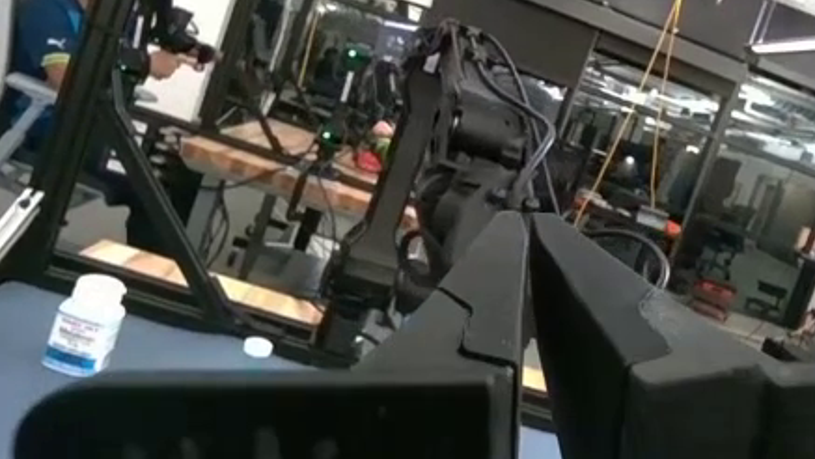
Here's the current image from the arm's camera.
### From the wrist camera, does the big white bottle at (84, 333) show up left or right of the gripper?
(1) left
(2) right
1

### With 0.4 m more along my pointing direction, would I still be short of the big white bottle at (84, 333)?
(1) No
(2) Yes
1

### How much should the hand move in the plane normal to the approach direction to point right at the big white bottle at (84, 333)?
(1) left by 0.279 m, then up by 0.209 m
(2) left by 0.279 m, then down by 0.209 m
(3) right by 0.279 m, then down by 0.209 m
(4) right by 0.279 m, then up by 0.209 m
2

